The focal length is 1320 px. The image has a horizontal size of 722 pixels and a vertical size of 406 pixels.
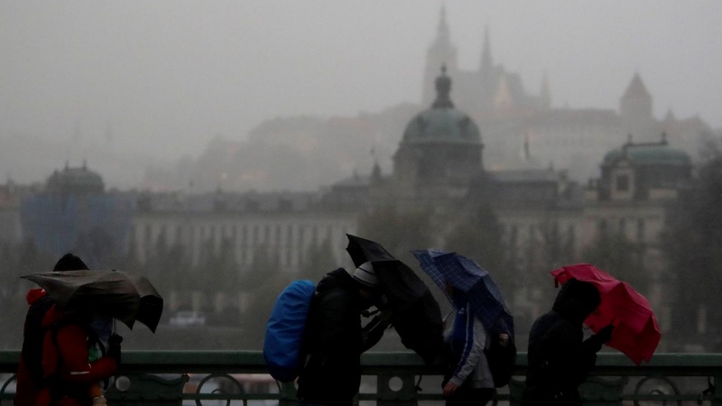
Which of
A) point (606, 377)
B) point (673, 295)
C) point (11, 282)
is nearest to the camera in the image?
point (606, 377)

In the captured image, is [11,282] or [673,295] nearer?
[673,295]

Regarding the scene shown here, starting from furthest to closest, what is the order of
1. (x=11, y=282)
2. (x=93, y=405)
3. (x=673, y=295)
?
(x=11, y=282) → (x=673, y=295) → (x=93, y=405)

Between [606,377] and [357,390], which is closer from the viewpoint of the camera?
[357,390]

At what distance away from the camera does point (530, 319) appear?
68.8 m

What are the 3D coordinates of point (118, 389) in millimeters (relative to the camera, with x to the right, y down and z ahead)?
(-1491, 1147, 8109)

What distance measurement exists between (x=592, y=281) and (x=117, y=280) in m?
2.61

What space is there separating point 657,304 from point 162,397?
60489 millimetres

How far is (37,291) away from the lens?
7188mm

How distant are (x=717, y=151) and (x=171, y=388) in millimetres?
51954

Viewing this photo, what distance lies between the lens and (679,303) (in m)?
55.4

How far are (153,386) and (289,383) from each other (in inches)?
32.9

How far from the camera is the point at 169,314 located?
7825 cm

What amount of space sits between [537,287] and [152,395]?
6461cm

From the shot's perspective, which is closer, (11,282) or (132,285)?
(132,285)

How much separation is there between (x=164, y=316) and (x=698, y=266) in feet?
115

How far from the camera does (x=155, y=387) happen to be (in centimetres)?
810

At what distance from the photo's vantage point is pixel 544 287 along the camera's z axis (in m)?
69.1

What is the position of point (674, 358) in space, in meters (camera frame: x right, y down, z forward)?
(1.97, 0.98, 8.28)

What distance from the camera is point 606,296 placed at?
24.8ft

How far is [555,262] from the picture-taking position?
257ft

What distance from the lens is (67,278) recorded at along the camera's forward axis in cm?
691

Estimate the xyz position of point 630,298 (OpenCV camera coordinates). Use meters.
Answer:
(1.55, 0.55, 7.59)
